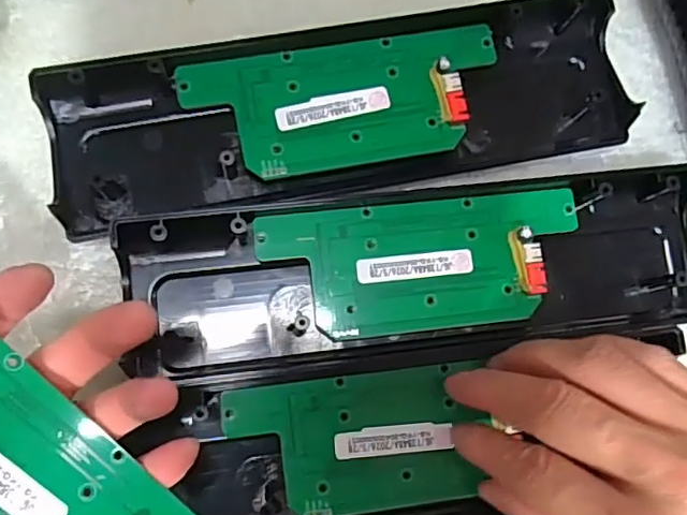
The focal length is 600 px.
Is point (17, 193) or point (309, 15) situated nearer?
point (17, 193)

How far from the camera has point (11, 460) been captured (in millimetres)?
170

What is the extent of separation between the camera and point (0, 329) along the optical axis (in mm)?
178

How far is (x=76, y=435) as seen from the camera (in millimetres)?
184

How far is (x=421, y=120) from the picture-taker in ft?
0.866

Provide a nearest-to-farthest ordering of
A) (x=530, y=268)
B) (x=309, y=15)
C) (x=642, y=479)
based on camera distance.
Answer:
(x=642, y=479) < (x=530, y=268) < (x=309, y=15)

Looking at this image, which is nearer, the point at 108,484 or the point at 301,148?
the point at 108,484

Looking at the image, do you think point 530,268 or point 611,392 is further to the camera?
point 530,268

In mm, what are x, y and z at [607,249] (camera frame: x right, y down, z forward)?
(119, -3, 273)

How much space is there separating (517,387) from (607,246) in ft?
0.337

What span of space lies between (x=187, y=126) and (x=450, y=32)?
12.2 cm

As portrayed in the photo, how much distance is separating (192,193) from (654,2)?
0.226 m

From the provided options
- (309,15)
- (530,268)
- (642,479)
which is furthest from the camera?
(309,15)

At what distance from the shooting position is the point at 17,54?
10.36 inches

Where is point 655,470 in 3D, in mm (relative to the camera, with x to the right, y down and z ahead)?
(90, 62, 170)

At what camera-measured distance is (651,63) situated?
29.1 cm

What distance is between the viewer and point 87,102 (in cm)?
25.3

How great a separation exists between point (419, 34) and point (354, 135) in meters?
0.055

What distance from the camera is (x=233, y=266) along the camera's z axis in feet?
0.828

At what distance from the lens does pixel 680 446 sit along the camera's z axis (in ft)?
0.564

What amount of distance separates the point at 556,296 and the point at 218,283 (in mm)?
148

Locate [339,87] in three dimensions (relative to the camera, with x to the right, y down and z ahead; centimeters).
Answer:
(-0.2, -7.3, 26.3)

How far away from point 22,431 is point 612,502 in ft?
0.574
